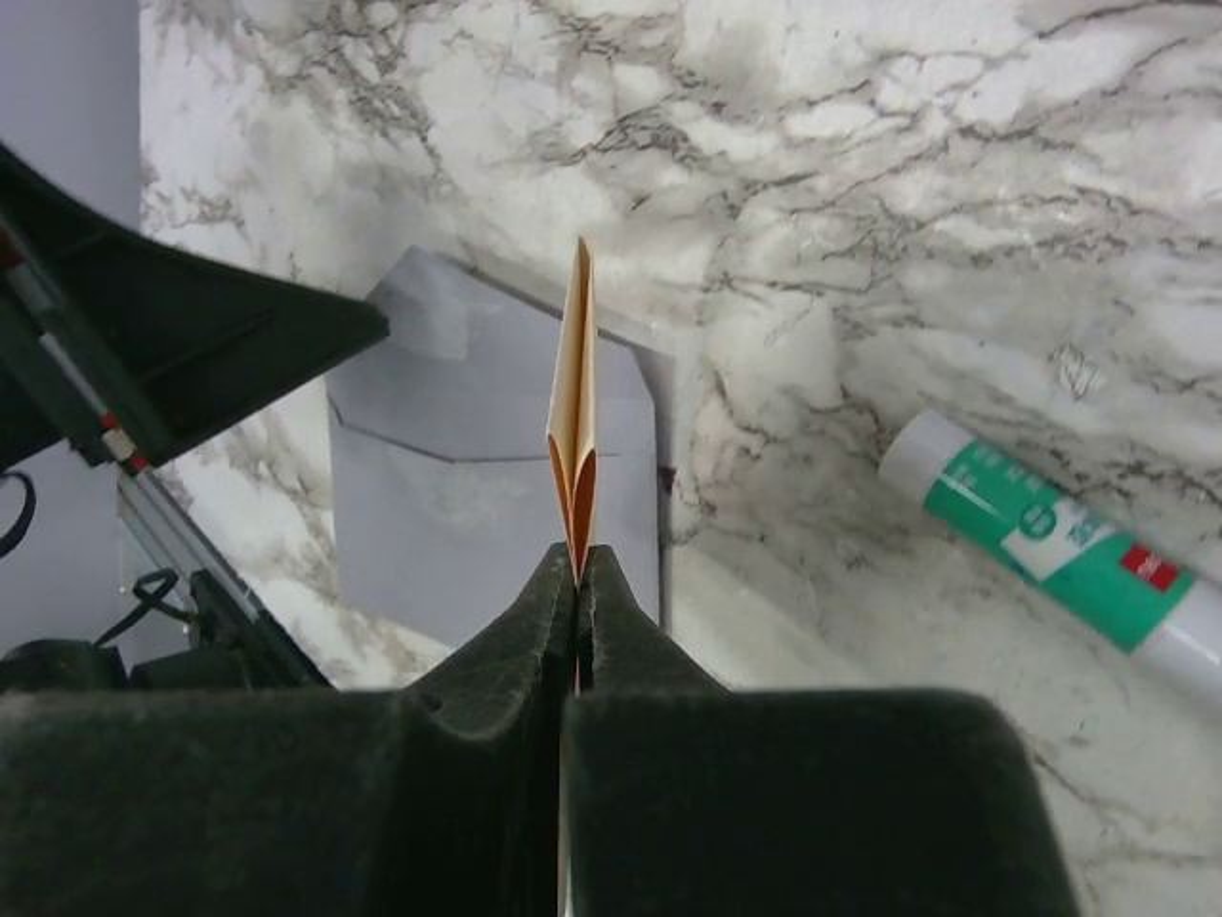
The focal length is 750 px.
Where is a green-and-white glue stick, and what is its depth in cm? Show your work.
Location: (1152, 606)
Opposite edges: (1044, 592), (1093, 514)
Apparent size = sqrt((1093 - 1044)**2 + (592 - 514)**2) = 92 px
Actual size ~ 1.8 cm
Distance from the camera = focal length * actual size / apparent size = 750 * 1.8 / 92 = 14.7 cm
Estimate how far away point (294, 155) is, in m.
0.376
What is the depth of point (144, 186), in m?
0.536
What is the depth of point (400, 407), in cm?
33.6
